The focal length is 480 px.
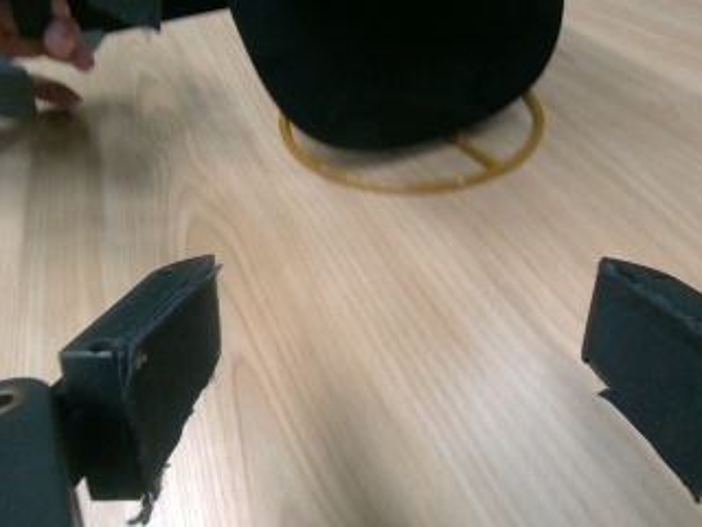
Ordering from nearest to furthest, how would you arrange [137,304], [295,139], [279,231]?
[137,304] < [279,231] < [295,139]

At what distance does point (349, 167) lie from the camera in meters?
0.262

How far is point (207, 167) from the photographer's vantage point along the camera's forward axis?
0.269 metres

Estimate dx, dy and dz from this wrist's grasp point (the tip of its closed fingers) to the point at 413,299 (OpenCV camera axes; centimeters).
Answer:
(1.6, 0.9, 8.5)

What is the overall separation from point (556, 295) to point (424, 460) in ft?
0.294

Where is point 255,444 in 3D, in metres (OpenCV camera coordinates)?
(-0.032, 0.060, 0.159)

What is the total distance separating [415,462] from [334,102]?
6.47 inches

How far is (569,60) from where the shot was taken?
338 millimetres

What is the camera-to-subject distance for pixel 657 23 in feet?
1.230

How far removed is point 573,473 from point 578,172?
0.162 meters

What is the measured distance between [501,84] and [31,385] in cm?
25.8

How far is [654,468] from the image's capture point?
14.7 centimetres

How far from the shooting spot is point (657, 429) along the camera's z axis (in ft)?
0.253

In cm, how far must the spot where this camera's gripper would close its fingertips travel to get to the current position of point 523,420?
8.3

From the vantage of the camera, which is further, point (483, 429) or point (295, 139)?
point (295, 139)

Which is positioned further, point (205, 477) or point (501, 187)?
point (501, 187)

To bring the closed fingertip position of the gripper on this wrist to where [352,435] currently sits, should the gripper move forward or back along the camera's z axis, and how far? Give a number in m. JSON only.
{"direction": "forward", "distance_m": 0.048}

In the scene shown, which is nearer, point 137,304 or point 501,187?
point 137,304

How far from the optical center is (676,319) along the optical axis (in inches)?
2.81

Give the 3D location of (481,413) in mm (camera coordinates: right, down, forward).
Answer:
(45, 51, 163)

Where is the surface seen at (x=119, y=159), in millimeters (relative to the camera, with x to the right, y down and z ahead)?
(-136, -61, 281)

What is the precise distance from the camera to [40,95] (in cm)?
31.2

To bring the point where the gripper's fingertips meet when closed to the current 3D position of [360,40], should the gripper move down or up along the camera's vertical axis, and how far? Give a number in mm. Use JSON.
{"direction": "up", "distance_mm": 110}

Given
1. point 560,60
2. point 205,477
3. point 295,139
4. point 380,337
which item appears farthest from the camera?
point 560,60

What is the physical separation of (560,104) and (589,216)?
0.352ft

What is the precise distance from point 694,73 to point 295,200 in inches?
11.28

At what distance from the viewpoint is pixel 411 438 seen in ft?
0.519
